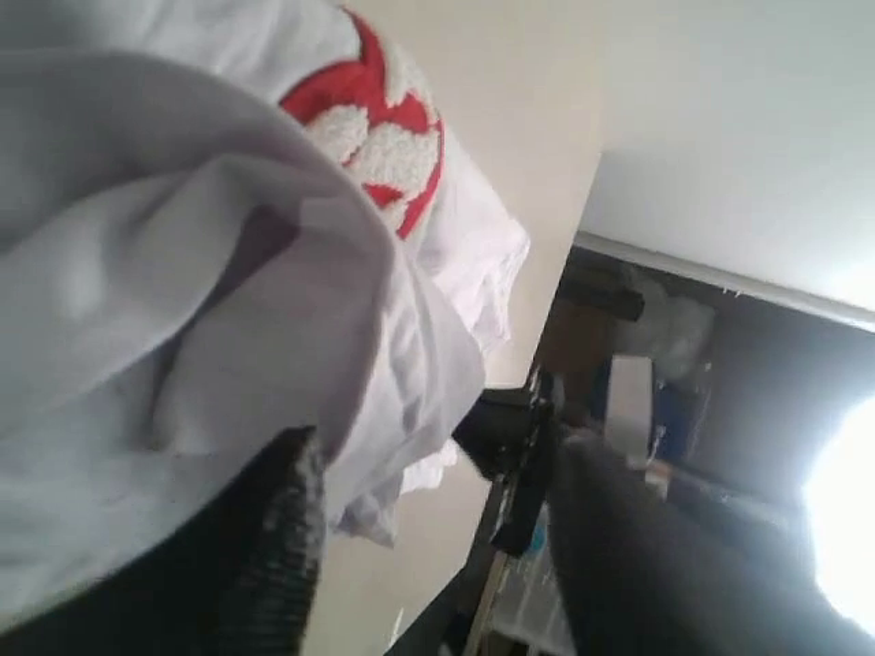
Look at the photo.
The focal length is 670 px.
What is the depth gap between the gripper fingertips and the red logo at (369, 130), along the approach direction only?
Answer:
~7.7 cm
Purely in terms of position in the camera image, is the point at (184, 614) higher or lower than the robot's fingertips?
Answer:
lower
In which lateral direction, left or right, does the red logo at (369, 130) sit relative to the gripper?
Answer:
left
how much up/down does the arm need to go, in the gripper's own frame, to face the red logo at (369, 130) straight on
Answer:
5.1 cm up
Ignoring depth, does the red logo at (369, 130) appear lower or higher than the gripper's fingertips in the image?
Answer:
higher
